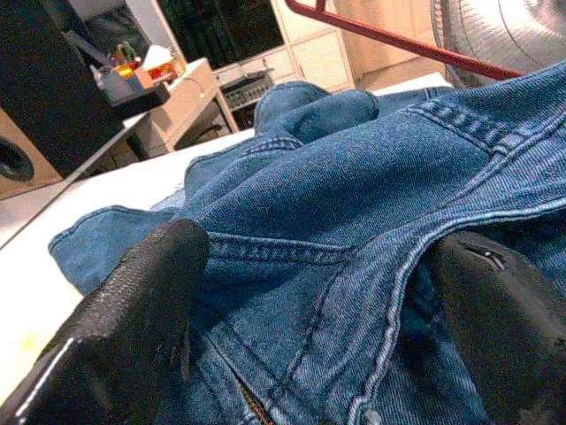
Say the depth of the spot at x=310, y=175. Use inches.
The depth is 4.9 in.
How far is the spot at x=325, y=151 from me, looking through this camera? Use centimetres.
It's roughly 13.0 cm from the lens.
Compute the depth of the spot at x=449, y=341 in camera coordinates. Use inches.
Estimated at 3.9 in.
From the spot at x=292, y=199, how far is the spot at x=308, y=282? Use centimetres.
About 2.9 cm apart.
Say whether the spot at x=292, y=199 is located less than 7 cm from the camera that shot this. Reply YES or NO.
NO
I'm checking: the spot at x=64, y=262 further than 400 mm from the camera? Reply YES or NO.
NO
